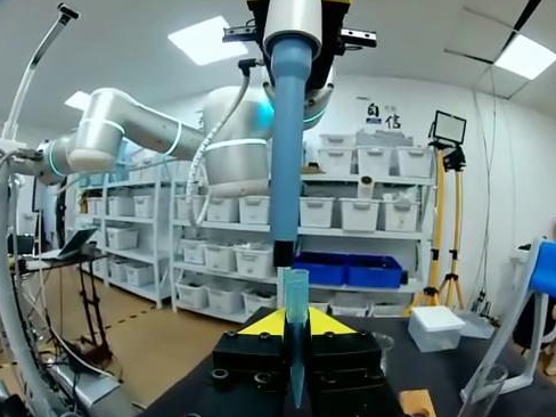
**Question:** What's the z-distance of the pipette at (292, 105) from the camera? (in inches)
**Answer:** Around 3.2 inches.

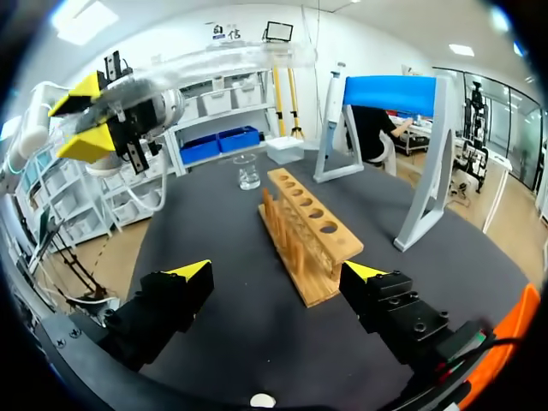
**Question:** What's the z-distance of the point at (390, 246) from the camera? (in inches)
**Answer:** Around 9.8 inches.

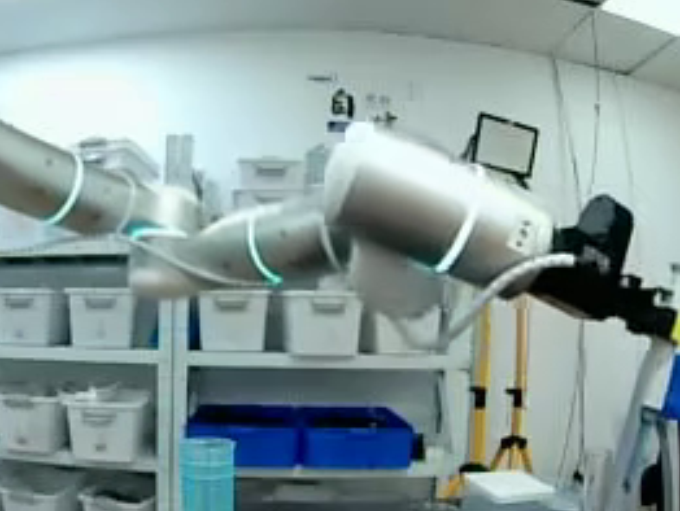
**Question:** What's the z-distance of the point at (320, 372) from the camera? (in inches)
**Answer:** Around 100.0 inches.

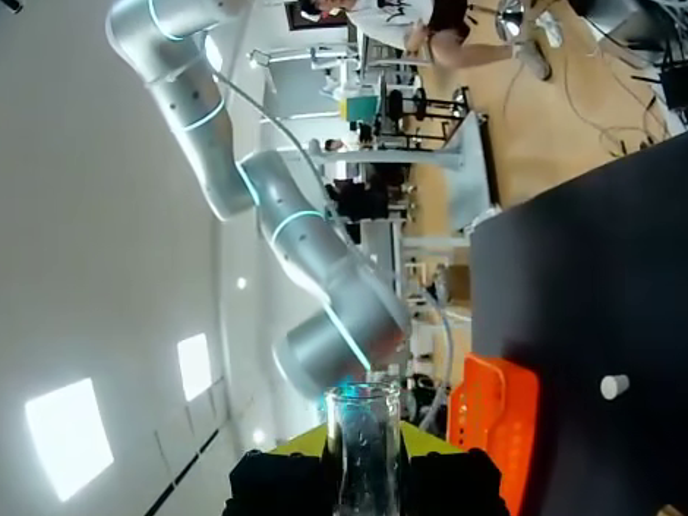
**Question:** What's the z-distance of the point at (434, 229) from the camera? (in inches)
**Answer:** Around 131.5 inches.

